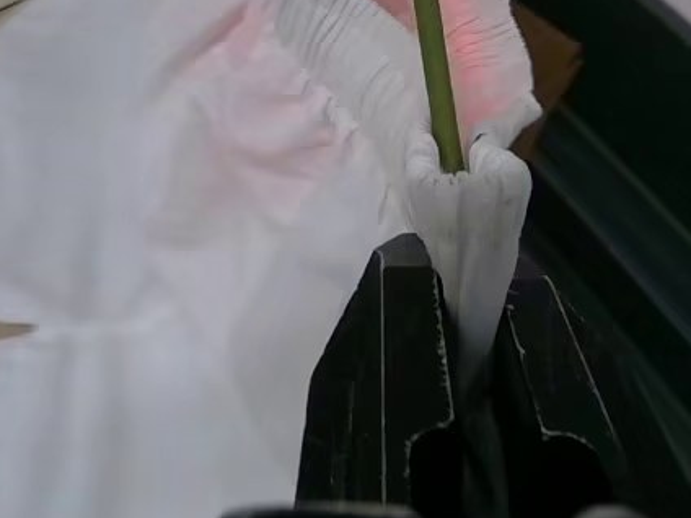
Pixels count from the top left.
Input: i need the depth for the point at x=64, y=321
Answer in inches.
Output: 11.5 inches
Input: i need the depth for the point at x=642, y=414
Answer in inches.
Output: 2.4 inches
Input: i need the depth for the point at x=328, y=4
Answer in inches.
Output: 4.1 inches
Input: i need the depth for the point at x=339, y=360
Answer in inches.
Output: 2.6 inches
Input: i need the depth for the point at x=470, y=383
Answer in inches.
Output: 2.8 inches
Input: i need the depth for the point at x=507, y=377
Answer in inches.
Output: 2.6 inches
